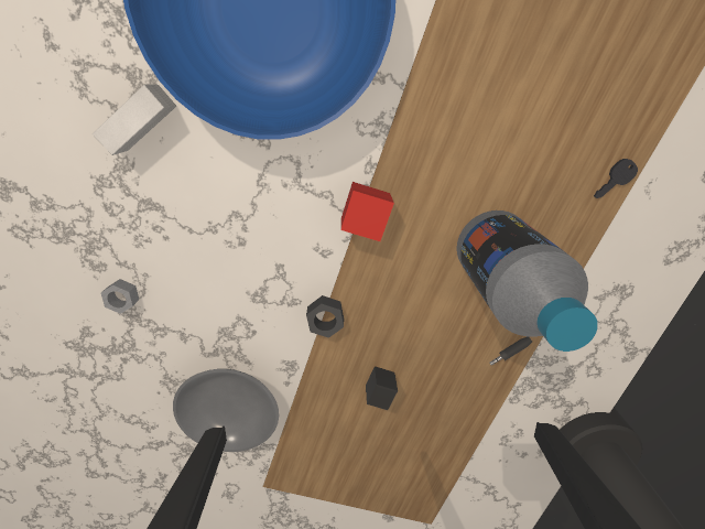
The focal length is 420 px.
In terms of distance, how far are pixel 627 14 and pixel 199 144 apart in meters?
0.342

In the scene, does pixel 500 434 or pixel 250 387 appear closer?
pixel 250 387

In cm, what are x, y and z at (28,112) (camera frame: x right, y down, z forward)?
(-25.7, -12.0, 33.4)

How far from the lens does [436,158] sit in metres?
0.351

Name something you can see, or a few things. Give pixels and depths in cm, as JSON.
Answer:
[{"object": "plug", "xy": [512, 349], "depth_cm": 41.6}, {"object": "cube", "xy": [366, 212], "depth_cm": 33.3}, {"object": "key", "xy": [618, 175], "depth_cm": 35.5}, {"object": "bottle", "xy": [527, 280], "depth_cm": 27.1}, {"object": "block", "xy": [381, 388], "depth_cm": 40.3}, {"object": "nut", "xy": [323, 325], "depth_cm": 40.2}]

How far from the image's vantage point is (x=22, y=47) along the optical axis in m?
0.316

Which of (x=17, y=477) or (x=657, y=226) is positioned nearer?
(x=657, y=226)

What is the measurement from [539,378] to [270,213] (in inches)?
12.71

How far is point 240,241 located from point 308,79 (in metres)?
0.149

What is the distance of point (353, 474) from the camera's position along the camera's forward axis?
0.489 m

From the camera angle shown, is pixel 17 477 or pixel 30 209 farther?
pixel 17 477

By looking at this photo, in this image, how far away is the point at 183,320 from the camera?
40.9 centimetres

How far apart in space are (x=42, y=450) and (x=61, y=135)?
355 millimetres

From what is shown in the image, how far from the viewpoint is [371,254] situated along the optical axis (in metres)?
0.383

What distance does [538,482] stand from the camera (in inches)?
19.75

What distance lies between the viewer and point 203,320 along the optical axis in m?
0.409

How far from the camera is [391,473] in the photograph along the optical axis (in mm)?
489

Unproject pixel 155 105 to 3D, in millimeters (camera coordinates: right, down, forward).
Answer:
(-144, -117, 309)
